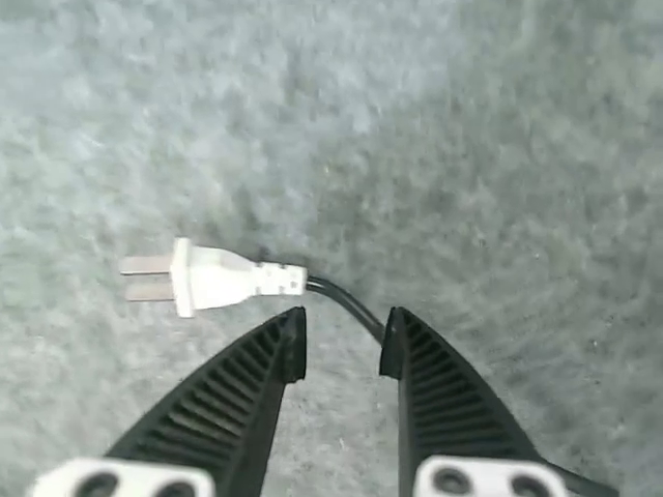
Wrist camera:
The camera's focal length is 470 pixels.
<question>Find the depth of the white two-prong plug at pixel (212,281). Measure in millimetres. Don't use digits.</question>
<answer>one hundred forty-one millimetres</answer>
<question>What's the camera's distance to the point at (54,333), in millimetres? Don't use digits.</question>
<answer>one hundred fifty-eight millimetres</answer>
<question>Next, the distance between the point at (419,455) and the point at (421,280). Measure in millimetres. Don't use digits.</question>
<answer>seventy millimetres</answer>
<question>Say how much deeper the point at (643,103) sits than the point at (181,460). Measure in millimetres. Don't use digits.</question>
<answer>fifty-four millimetres</answer>
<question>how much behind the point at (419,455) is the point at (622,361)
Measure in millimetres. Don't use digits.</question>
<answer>sixty millimetres</answer>
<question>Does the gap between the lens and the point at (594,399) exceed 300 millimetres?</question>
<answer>no</answer>
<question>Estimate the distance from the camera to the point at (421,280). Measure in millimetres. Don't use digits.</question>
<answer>one hundred forty-four millimetres</answer>
